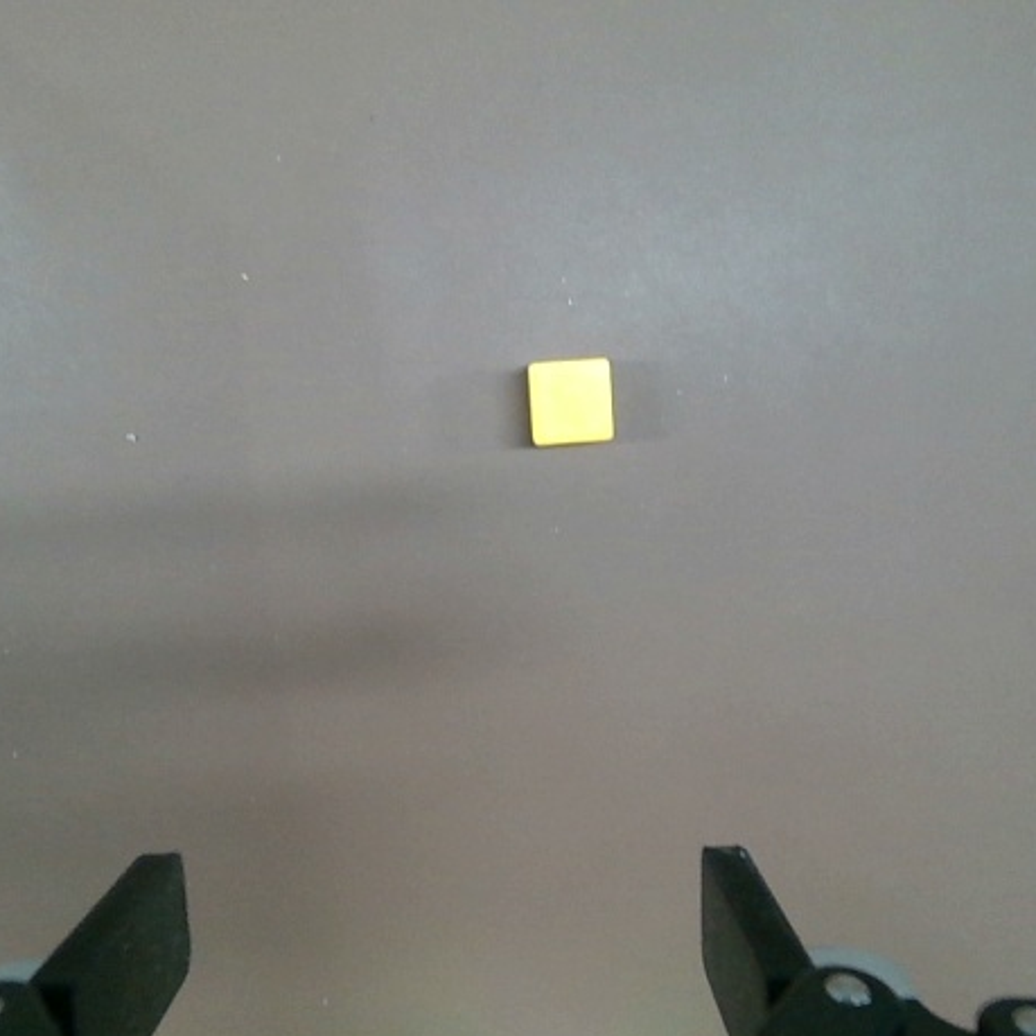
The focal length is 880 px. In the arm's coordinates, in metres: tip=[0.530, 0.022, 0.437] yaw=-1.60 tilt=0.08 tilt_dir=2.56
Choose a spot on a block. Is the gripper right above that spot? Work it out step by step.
Block: at (569, 389)
Spot straight below the gripper: (505, 515)
Gap right in the picture: about 0.042 m
Gap up in the picture: about 0.085 m
Picture right, in the arm's axes = (cos(yaw), sin(yaw)) = (cos(-1.60), sin(-1.60)) = (-0.029, -1.000)
Picture up, in the arm's axes = (-sin(yaw), cos(yaw)) = (1.000, -0.029)
Move = gap right * picture right + gap up * picture up = 0.042 * (-0.029, -1.000) + 0.085 * (1.000, -0.029) = (0.084, -0.044) m
Goal = tip + move = (0.530, 0.022) + (0.084, -0.044) = (0.614, -0.022) m
Distance to move = sqrt(0.084^2 + (-0.044)^2) = 0.095 m
Lined up (within 0.02 m)? 0.095 >= 0.02, so no
